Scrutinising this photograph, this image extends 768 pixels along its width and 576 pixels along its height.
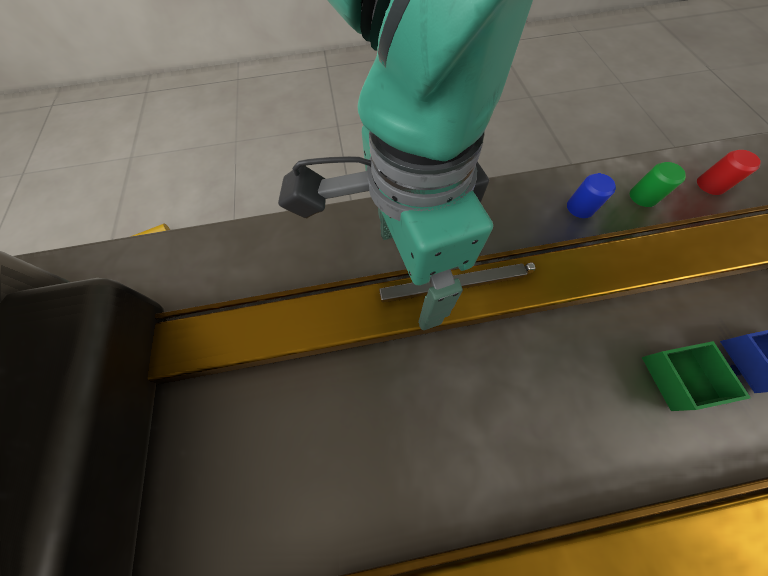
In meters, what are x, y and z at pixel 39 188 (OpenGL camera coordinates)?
(-1.891, 0.546, -1.638)

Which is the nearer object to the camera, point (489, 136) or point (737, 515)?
point (737, 515)

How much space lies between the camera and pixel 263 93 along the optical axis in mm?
1929

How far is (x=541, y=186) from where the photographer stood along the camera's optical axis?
1.519ft

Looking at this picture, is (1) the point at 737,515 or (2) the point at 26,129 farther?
(2) the point at 26,129

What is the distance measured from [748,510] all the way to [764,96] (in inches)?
110.88

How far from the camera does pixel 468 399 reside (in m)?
0.338

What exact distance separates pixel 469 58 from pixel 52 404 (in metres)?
0.386

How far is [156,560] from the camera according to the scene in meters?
0.286

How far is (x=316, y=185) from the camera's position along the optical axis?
19.3 centimetres

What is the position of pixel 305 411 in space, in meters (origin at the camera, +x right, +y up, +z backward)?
(-0.089, -0.140, -0.337)

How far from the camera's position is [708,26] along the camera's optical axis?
6.905ft

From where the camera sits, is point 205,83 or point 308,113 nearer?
point 308,113

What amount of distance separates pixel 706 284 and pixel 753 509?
252 millimetres

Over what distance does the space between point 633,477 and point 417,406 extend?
226 millimetres

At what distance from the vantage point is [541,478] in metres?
0.305

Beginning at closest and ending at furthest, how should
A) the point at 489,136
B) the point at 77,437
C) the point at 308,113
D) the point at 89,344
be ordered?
the point at 77,437 → the point at 89,344 → the point at 489,136 → the point at 308,113

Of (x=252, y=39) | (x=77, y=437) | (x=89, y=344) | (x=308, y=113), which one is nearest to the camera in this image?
(x=77, y=437)

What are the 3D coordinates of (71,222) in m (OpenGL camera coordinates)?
(-1.606, 0.337, -1.534)

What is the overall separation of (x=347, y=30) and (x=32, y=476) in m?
2.616

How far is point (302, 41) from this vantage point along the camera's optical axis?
204.0 cm

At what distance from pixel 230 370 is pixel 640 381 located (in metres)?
0.475

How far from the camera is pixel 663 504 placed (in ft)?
0.883
